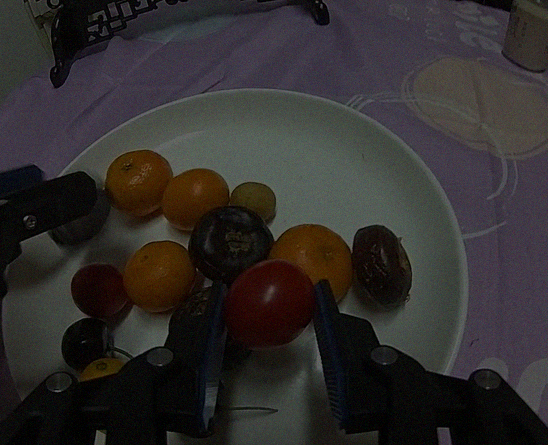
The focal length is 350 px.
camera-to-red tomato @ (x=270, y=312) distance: 10.5cm
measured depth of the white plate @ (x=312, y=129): 22.9cm
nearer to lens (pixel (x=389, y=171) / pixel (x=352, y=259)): Pixel (x=352, y=259)
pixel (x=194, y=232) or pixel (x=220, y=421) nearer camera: Pixel (x=220, y=421)
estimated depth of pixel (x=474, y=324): 16.1cm
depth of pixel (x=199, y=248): 16.4cm
